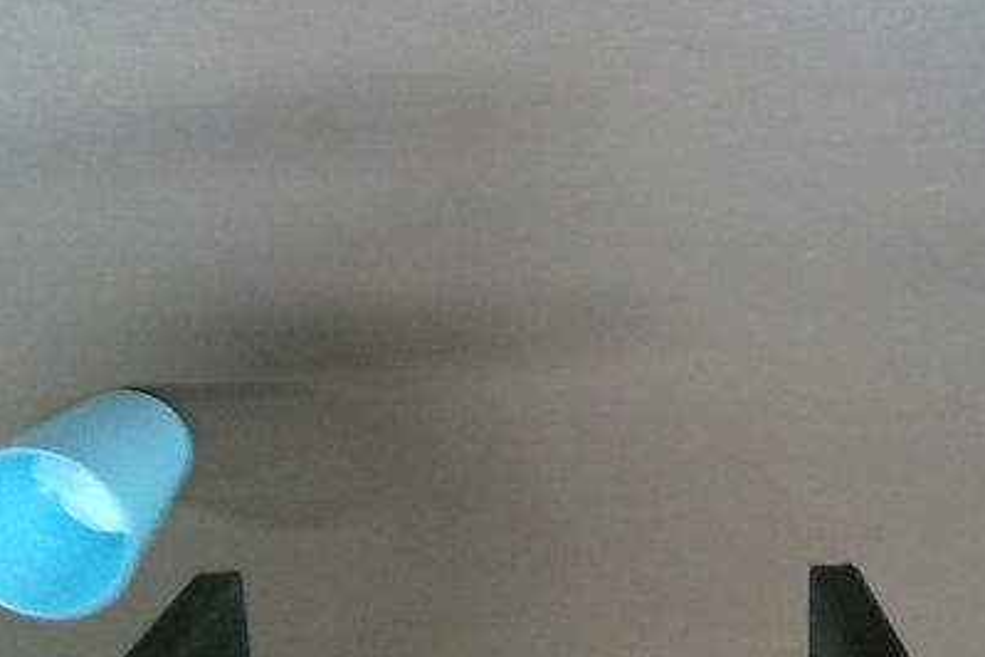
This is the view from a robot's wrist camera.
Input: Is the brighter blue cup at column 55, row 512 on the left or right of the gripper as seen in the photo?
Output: left
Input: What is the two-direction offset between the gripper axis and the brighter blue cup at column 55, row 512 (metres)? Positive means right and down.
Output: -0.224, 0.093
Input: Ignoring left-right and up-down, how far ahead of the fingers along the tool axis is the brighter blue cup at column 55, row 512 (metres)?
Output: 0.246
